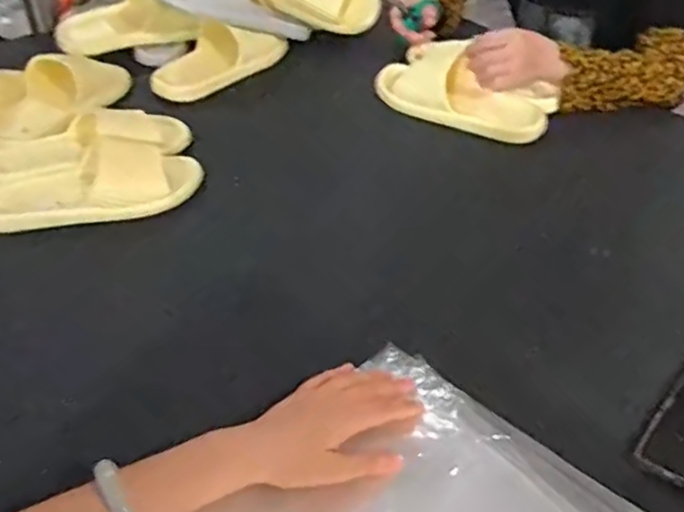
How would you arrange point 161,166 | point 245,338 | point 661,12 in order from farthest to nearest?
point 661,12 → point 245,338 → point 161,166

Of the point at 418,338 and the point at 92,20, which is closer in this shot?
the point at 418,338

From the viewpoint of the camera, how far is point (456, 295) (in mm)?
857

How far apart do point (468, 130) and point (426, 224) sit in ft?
0.461

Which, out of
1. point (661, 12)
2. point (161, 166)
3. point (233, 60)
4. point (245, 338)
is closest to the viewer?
point (161, 166)

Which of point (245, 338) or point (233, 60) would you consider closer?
point (245, 338)

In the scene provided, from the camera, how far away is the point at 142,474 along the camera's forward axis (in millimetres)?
494

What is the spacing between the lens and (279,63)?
109.9cm

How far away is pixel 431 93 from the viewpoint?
944mm

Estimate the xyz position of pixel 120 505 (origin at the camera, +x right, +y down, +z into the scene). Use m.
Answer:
(-0.155, 0.176, 0.482)

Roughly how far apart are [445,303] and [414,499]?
0.388 meters

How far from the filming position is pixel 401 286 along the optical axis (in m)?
0.878

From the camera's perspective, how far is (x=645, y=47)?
987mm

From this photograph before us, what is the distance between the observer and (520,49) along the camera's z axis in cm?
92.2

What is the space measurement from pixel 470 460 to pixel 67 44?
88.1cm

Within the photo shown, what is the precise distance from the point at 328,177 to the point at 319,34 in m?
0.365

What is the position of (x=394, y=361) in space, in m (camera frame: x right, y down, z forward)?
(0.049, 0.097, 0.620)

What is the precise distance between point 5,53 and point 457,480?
44.12 inches

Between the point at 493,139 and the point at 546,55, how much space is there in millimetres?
158

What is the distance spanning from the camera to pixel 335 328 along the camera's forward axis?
35.65 inches

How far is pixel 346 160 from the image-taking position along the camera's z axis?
88.6cm

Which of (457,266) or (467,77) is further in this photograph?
(467,77)

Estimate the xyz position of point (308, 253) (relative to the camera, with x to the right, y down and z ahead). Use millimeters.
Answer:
(-44, -3, 906)
